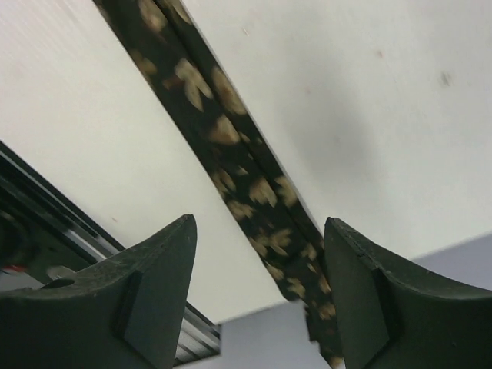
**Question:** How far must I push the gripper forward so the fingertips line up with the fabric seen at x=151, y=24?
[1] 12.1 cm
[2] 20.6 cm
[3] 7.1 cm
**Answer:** [1]

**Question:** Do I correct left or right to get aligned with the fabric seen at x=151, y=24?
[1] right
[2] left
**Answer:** [2]

